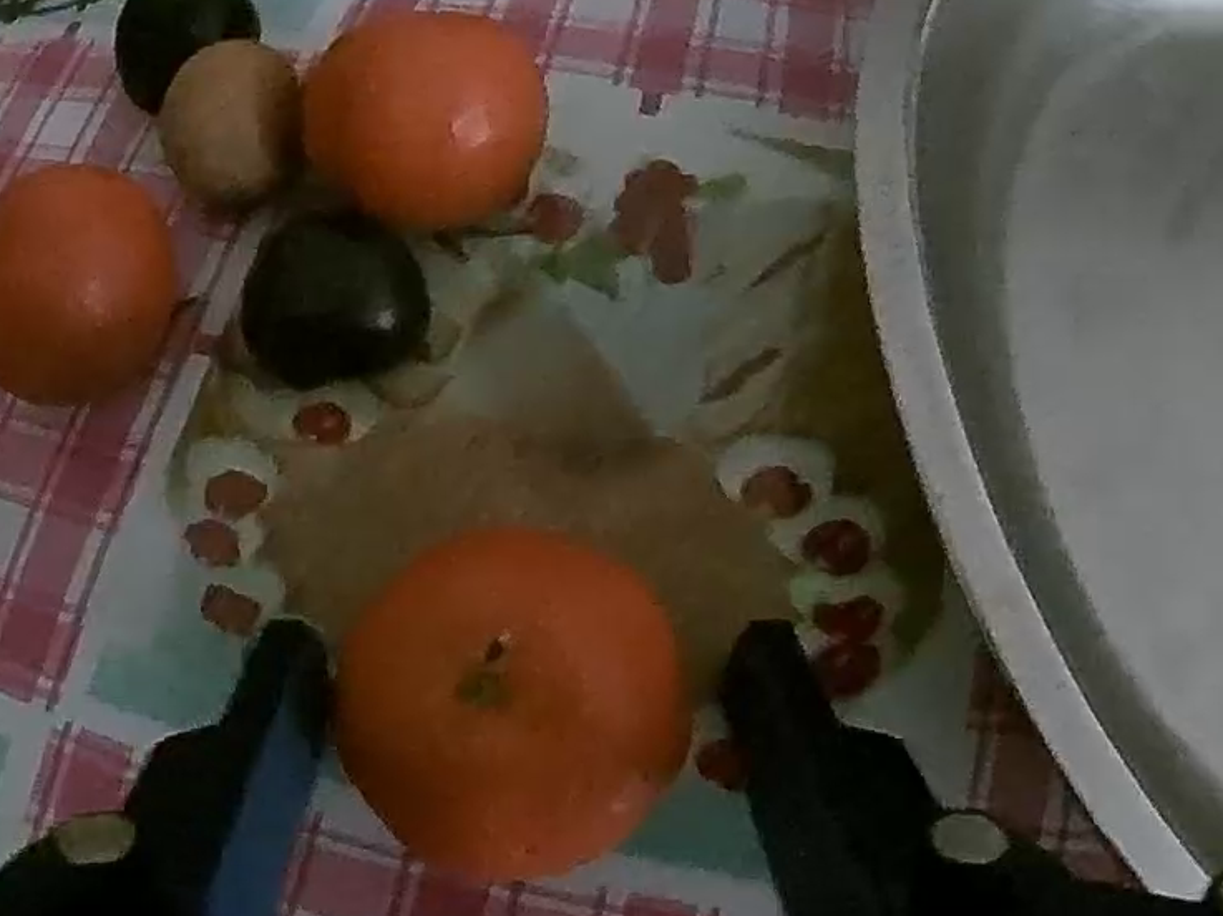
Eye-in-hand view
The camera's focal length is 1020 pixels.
From this photo, how wide is the orange?
1: 6.6 cm
2: 2.2 cm
3: 3.8 cm
Answer: 3
Could you estimate how far the steel dish is from the camera?
1: 12.6 cm
2: 24.3 cm
3: 3.4 cm
4: 6.5 cm
Answer: 1
Estimate the real-world distance between the steel dish at (921, 173) and the kiwi at (231, 118).
1: 10.1 cm
2: 5.9 cm
Answer: 1
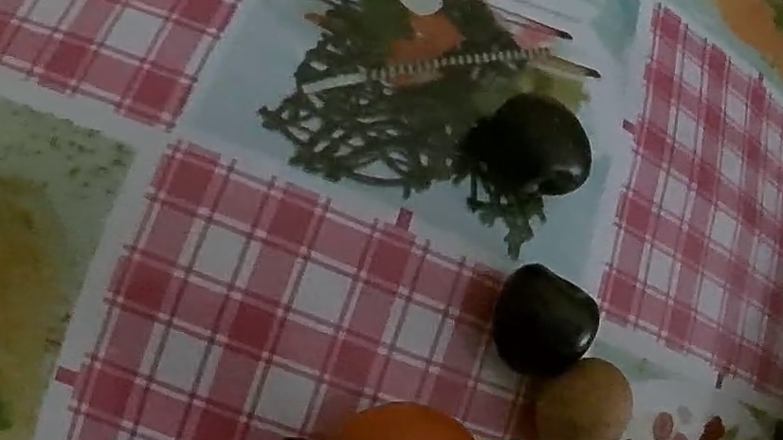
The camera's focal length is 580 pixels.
From this photo, how wide is the dark fruit at (547, 319)?
1: 5.5 cm
2: 2.6 cm
Answer: 2
Could you estimate how far the checked cloth is from the camera?
1: 8.7 cm
2: 13.1 cm
Answer: 2
Estimate the real-world distance between the dark fruit at (547, 319) and the checked cloth at (234, 317).
1: 5.0 cm
2: 10.8 cm
3: 15.9 cm
4: 7.3 cm
Answer: 4
